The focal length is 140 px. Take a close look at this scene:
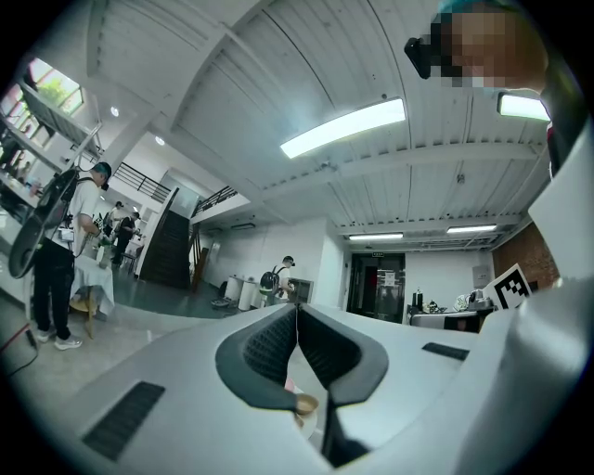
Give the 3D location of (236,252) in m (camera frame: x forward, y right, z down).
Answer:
(5.206, -2.369, 0.671)

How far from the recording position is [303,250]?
11.583ft

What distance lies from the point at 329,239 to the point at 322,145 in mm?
2593

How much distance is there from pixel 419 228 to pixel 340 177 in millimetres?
2690

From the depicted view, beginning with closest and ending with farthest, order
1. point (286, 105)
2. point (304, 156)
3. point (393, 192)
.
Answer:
1. point (286, 105)
2. point (304, 156)
3. point (393, 192)

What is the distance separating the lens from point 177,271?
3809 mm

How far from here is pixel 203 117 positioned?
1.461 m

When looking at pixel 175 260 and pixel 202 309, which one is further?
pixel 175 260

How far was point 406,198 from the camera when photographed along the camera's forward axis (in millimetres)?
2358

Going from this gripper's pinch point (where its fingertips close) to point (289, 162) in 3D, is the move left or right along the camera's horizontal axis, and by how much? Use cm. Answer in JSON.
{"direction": "left", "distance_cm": 14.0}

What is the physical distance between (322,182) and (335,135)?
104.6cm

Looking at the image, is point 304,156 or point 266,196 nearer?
point 304,156

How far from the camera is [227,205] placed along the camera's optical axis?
391.8 cm

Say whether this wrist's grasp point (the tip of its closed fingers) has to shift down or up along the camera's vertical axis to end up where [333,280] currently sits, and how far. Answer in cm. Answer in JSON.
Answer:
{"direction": "down", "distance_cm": 119.0}

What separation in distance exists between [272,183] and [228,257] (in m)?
4.014

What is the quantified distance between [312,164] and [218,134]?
1598 millimetres

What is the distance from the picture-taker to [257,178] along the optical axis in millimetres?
2700

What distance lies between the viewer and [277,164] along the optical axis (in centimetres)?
226.9

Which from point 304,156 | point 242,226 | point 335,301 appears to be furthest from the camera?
point 242,226

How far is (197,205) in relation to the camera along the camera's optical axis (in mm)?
7620

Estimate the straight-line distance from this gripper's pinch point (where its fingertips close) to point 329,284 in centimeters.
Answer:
361.1

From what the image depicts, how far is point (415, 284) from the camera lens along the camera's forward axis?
12.894 ft

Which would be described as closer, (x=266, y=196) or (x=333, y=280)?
(x=266, y=196)

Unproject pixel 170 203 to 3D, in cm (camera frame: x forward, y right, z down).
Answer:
(515.6, -589.7, -149.5)

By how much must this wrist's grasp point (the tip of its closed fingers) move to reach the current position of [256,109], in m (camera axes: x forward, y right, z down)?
(1.267, -0.516, -1.652)

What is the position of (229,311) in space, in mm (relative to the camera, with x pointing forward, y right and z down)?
(2859, -1564, 1764)

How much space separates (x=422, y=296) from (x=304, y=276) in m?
2.614
